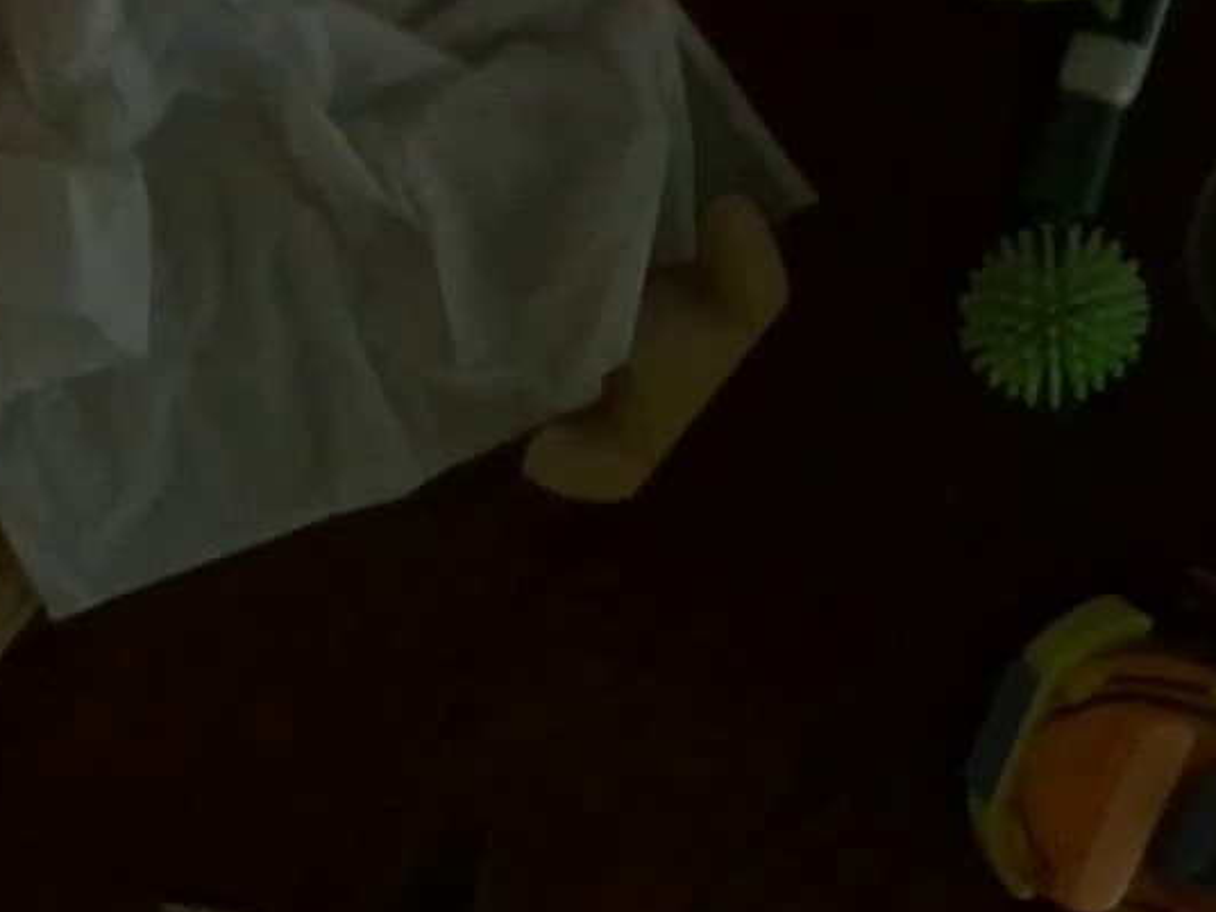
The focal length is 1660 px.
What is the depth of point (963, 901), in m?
0.42
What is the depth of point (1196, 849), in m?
0.36
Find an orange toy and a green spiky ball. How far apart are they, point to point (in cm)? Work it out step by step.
Orange toy: pixel (1198, 792), depth ≈ 35.6 cm
Green spiky ball: pixel (1058, 311), depth ≈ 35.3 cm
Gap across the image ≈ 10.7 cm
Depth gap = 35.6 - 35.3 = 0.3 cm
Straight-line distance = √(gap across the image² + depth gap²) = √(10.7² + 0.3²) = 10.7 cm
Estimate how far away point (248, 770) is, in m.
0.40
